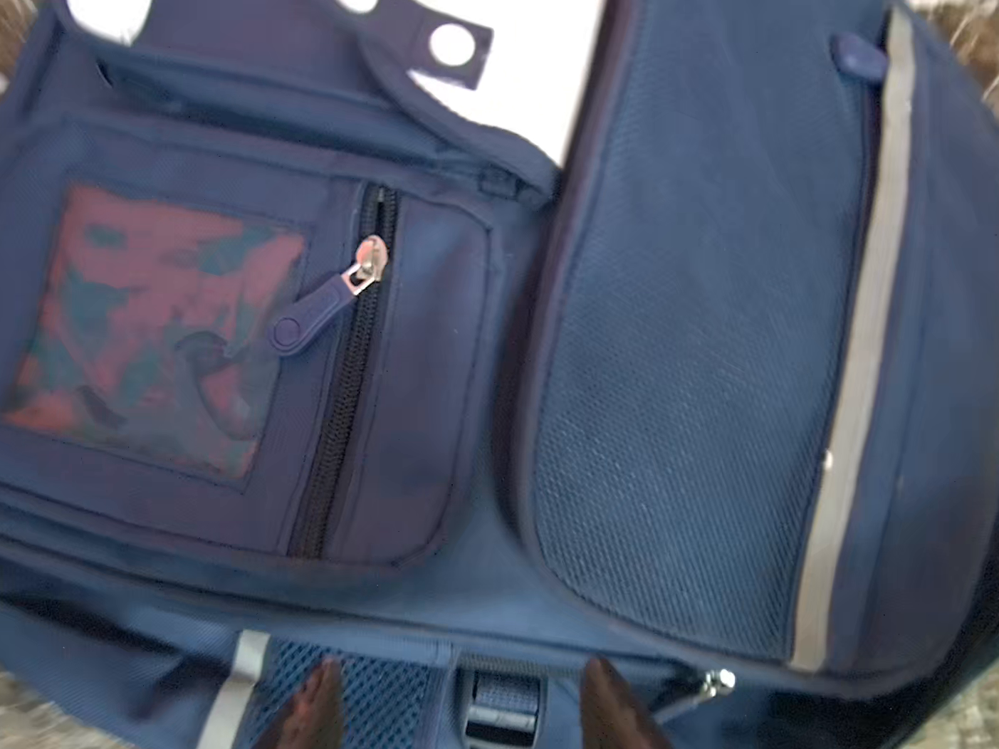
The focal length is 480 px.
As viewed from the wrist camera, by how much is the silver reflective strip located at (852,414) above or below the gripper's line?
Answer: 1.7 centimeters up
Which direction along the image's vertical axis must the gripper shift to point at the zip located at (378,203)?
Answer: up
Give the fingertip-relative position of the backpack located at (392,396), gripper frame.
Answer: 2.1 centimeters left, 2.4 centimeters up and 7.6 centimeters forward
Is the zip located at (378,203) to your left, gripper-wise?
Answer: yes
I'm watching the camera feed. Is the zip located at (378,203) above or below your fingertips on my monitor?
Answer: above
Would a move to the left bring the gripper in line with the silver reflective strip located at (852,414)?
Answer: no
